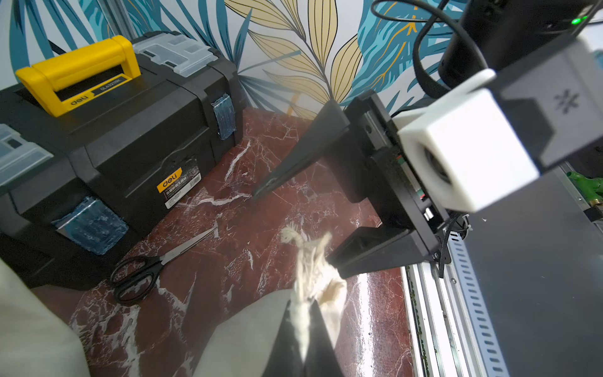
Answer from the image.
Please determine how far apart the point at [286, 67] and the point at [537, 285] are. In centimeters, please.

74 cm

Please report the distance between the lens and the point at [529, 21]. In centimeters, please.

11 cm

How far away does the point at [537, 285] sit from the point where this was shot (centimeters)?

43 cm

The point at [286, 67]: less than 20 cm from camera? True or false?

False

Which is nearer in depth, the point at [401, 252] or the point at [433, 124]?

The point at [433, 124]

